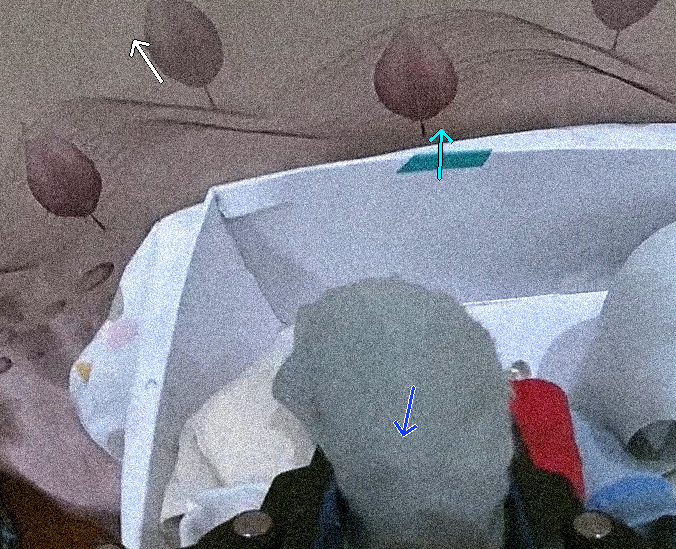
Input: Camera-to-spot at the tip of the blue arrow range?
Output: The depth is 9.1 cm.
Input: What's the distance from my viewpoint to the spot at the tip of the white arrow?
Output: It's about 30.5 cm away.
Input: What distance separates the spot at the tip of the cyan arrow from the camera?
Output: About 38.7 cm.
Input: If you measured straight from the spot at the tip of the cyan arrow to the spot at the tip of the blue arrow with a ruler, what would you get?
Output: It comes to 33.8 cm.
